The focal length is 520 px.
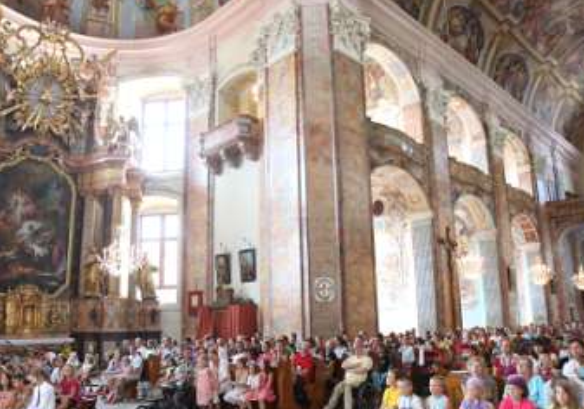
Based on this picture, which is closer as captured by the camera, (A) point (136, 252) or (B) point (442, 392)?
(B) point (442, 392)

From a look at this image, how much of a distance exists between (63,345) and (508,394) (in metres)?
12.2

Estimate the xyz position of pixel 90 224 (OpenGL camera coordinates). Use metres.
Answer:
(-5.97, -0.62, -15.42)

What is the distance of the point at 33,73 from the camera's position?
11675mm

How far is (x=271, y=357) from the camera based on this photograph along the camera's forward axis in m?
7.97

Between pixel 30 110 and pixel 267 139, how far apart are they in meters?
5.51

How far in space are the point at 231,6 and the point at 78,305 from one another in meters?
9.75

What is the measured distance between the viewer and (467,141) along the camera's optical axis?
19.8 metres

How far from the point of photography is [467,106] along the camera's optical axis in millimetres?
18750

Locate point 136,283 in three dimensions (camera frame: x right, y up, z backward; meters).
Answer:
(-4.69, -2.39, -15.49)

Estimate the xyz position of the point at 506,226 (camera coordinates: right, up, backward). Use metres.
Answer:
(7.99, -0.83, -19.19)

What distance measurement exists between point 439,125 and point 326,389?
35.4 feet

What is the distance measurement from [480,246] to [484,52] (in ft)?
24.4

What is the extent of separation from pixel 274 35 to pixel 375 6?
3.31 metres

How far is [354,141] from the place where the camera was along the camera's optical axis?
12.9 m

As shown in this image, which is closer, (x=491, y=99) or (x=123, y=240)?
(x=123, y=240)

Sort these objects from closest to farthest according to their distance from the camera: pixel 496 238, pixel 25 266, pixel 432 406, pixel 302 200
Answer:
1. pixel 432 406
2. pixel 302 200
3. pixel 25 266
4. pixel 496 238

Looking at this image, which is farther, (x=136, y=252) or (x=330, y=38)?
(x=136, y=252)

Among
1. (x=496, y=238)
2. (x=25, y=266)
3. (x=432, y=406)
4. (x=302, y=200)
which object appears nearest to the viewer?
(x=432, y=406)

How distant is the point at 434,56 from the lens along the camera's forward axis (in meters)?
17.3

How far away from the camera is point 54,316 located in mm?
13918

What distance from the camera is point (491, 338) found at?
1148cm

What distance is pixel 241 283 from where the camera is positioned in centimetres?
1350
